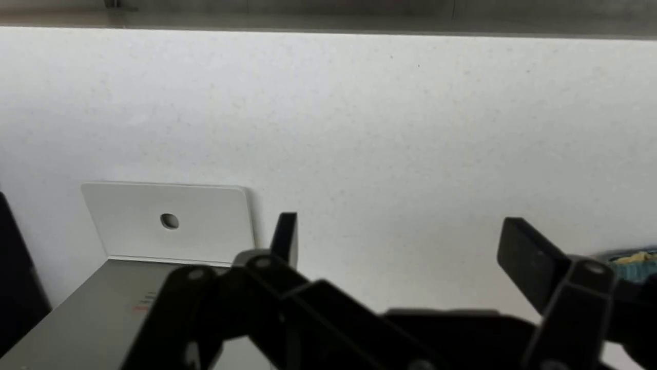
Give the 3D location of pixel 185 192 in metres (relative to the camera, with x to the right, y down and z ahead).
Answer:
(-0.152, 0.007, 0.395)

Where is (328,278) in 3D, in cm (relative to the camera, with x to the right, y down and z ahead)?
(-0.2, 10.7, 43.6)

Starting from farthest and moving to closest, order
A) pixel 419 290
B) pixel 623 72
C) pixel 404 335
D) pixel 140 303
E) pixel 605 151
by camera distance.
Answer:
pixel 419 290
pixel 140 303
pixel 605 151
pixel 623 72
pixel 404 335

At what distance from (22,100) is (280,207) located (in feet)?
0.93

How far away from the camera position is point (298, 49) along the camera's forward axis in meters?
0.32

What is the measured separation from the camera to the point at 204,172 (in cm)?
39.4

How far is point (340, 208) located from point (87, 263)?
338 mm

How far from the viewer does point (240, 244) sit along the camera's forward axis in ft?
1.36

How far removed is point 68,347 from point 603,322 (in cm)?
39.6

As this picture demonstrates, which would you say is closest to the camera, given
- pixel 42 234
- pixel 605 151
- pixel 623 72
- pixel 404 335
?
pixel 404 335

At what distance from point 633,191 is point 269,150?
13.29 inches

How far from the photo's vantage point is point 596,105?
1.025 ft

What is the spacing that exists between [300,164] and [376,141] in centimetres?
7.9

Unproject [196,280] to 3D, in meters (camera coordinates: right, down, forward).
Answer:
(-0.037, 0.026, 0.104)

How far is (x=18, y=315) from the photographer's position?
0.48m

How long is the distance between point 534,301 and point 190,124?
0.33m

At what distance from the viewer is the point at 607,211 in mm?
352

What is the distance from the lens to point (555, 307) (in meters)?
0.09

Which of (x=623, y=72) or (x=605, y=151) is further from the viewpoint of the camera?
(x=605, y=151)

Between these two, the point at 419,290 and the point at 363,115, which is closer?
the point at 363,115

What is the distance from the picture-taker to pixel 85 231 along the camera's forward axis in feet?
1.48

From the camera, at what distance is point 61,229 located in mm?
457

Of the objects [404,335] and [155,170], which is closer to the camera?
[404,335]
